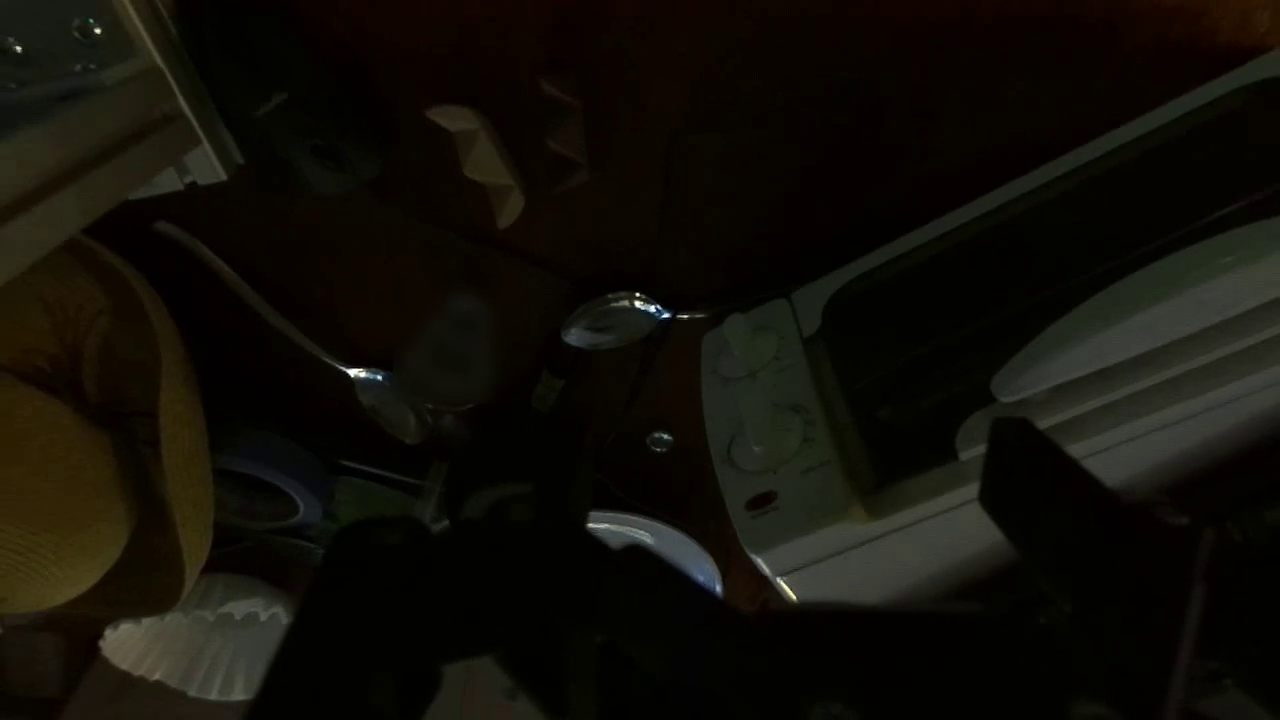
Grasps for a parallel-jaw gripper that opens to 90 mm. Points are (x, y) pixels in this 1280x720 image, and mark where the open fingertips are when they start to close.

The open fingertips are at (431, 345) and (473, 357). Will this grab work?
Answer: No

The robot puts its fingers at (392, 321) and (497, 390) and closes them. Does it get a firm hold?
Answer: Yes

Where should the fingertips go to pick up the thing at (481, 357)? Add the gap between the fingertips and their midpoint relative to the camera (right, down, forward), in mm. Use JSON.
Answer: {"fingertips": [[393, 333], [510, 369]], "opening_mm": 74, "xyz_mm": [-121, -7, 460]}

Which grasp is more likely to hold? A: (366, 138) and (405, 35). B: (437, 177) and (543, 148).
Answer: B

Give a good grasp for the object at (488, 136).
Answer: [[446, 176], [523, 137]]

